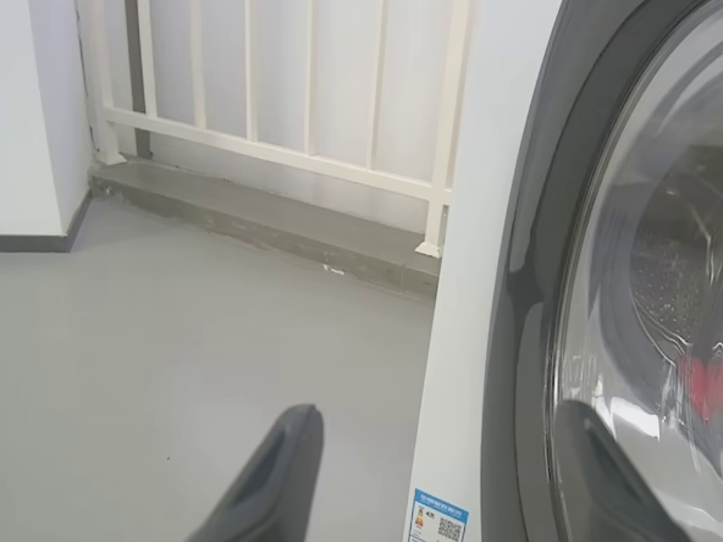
Q1. Determine whether the surface at 134,224 is located at a distance greater than 100 centimetres from the camera. (Y/N)
A1. Y

Q2. Determine whether the surface at 220,219 is located at a distance greater than 100 centimetres from the camera. (Y/N)
A2. Y

Q3. Determine whether the surface at 432,425 is located at a distance greater than 30 centimetres from the camera. (Y/N)
A3. Y

Q4. Determine whether the surface at 293,187 is located at a distance greater than 200 centimetres from the camera. (Y/N)
A4. N

Q5. Determine whether the surface at 205,230 is located at a distance greater than 100 centimetres from the camera. (Y/N)
A5. Y

Q6. Determine whether the surface at 150,353 is located at a distance greater than 200 centimetres from the camera. (Y/N)
A6. N

